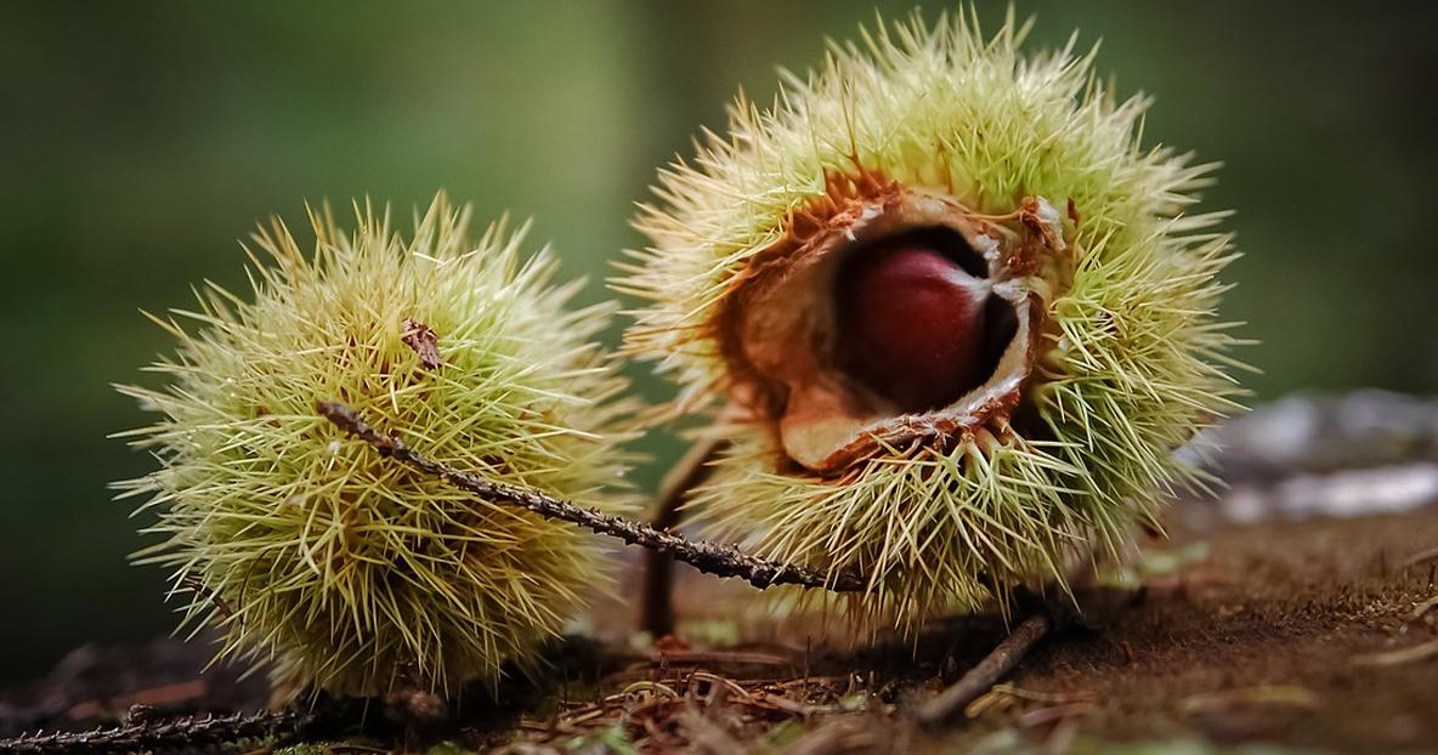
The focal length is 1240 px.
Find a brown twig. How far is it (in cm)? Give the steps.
Position in the image: (595, 518)
Opposite edges: (315, 406), (862, 586)
Size in the image = sqrt((862 - 315)^2 + (586 - 406)^2) = 576 px
Real size: about 5.7 cm
Distance = focal length * real size / size in the image = 1240 * 5.7 / 576 = 12.3 cm
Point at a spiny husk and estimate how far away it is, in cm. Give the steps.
Position in the image: (1081, 356)
Opposite edges: (792, 75), (1103, 550)
Size in the image = sqrt((1103 - 792)^2 + (550 - 75)^2) = 568 px
Real size: about 6.2 cm
Distance = focal length * real size / size in the image = 1240 * 6.2 / 568 = 13.5 cm
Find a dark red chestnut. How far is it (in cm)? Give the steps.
Position in the image: (912, 324)
Opposite edges: (867, 248), (956, 398)
Size in the image = sqrt((956 - 867)^2 + (398 - 248)^2) = 174 px
Real size: about 2.0 cm
Distance = focal length * real size / size in the image = 1240 * 2.0 / 174 = 14.3 cm
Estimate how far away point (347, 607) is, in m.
0.13
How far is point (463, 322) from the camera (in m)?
0.13
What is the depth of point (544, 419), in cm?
13.7
